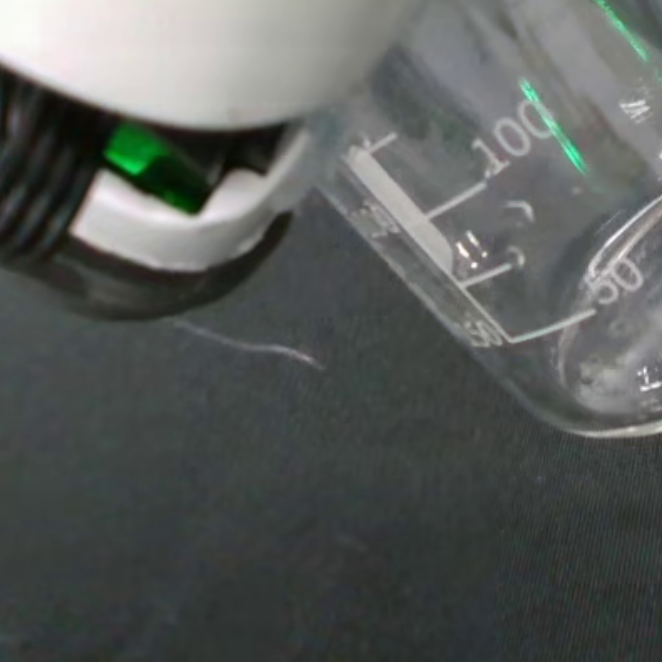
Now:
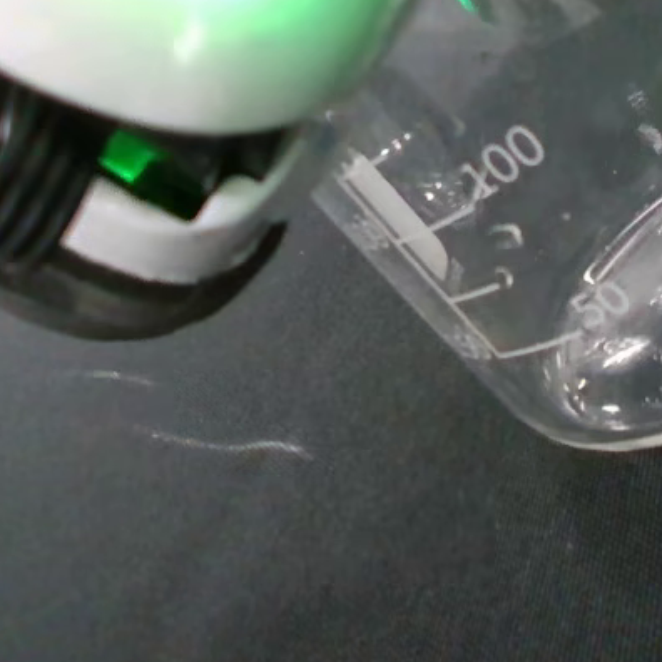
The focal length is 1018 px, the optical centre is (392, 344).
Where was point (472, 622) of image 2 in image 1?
[467, 519]
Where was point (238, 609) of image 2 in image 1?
[268, 482]
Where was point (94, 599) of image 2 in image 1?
[126, 454]
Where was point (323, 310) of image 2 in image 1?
[321, 232]
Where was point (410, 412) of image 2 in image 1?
[410, 345]
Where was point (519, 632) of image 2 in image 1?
[503, 531]
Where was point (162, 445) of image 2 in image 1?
[172, 328]
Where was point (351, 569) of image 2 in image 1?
[366, 465]
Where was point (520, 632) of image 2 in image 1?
[504, 531]
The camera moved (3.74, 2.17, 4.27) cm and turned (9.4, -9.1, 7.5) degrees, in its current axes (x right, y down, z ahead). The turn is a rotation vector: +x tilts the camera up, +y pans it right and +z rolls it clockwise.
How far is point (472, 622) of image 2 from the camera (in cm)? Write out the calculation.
In image 1: (467, 519)
Lens distortion: small
Corrected for the turn = (467, 519) rotated by (-9.4, 9.1, -7.5) degrees = (675, 681)
Shift in x = 675 − 472 = 203 px
Pixels from centre = 675 − 392 = 283 px
Depth = (focal length × move right − pixels from centre × move ahead) / shift = (1018 × 3.74 − 283 × 4.27) / 203 = (3807.32 − 1208.41) / 203 = 2598.91 / 203 = 12.8 cm
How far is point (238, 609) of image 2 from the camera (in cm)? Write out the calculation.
In image 1: (268, 482)
Lens distortion: small
Corrected for the turn = (268, 482) rotated by (-9.4, 9.1, -7.5) degrees = (459, 661)
Shift in x = 459 − 238 = 221 px
Pixels from centre = 459 − 392 = 67 px
Depth = (focal length × move right − pixels from centre × move ahead) / shift = (1018 × 3.74 − 67 × 4.27) / 221 = (3807.32 − 286.09) / 221 = 3521.23 / 221 = 15.9 cm
